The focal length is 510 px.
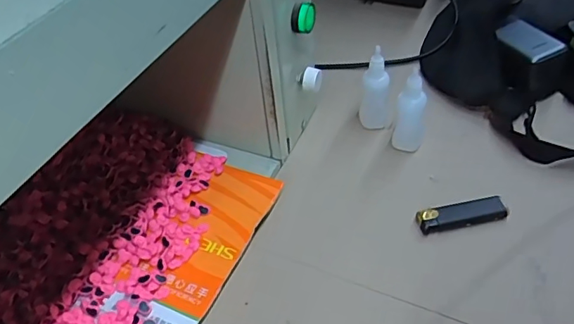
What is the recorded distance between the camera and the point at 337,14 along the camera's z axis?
79.9cm

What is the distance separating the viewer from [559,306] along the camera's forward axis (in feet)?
1.349

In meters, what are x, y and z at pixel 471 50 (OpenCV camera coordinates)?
(0.221, -0.133, 0.616)

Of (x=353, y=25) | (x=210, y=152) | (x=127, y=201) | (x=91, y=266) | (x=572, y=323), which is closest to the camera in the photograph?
(x=572, y=323)

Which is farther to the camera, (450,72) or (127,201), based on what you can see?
(450,72)

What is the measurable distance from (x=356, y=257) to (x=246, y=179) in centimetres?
13.3

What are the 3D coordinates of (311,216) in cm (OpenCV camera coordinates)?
(2.3, 5.2, 48.8)

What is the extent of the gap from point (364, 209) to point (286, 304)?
0.417 feet

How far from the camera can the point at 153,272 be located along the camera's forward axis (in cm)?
43.7

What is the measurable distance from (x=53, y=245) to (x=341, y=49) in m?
0.565

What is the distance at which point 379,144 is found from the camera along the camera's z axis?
0.583 metres

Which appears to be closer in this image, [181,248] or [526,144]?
[181,248]

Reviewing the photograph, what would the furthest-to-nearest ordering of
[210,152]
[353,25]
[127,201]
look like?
[353,25]
[210,152]
[127,201]

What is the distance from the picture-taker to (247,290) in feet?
1.431

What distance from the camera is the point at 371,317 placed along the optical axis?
1.378 ft

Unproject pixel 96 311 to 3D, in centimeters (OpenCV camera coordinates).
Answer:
(-15.4, 12.1, 41.8)

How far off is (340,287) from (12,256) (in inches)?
11.21

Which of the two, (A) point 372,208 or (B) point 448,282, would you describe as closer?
(B) point 448,282

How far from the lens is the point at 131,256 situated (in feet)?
1.479

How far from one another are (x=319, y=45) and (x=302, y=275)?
0.486 metres

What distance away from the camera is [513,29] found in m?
0.624

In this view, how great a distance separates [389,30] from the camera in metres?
0.828

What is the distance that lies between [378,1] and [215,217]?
0.478 m
